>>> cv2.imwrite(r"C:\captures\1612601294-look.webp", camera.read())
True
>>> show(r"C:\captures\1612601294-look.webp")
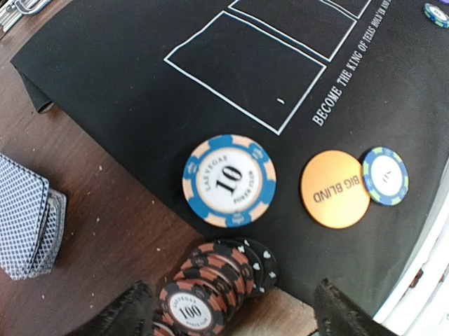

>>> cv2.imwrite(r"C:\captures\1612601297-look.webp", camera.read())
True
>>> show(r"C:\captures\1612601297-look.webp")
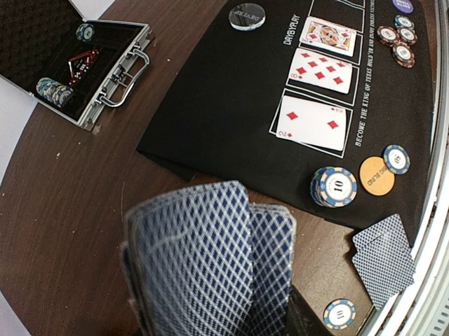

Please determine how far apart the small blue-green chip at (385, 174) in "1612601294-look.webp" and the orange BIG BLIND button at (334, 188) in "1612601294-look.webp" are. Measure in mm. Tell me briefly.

Approximately 40 millimeters.

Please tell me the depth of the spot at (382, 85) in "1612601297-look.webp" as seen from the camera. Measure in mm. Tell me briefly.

Roughly 274 millimeters from the viewpoint.

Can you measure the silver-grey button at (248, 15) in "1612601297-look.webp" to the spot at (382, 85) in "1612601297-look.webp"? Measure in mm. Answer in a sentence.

I'd say 235 millimeters.

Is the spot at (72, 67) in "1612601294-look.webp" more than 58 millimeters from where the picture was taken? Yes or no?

Yes

